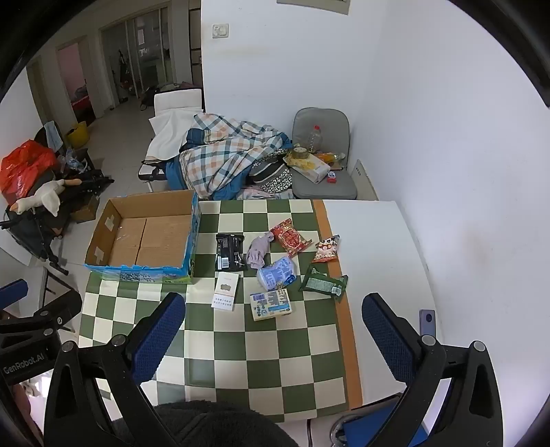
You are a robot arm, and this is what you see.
[INFO] depth to the spot at pixel (204,122): 117 centimeters
[INFO] phone pixel: (427,322)
[INFO] relative depth the spot at pixel (210,152) wrt the black packet at pixel (229,256): 54 centimeters
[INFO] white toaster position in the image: not visible
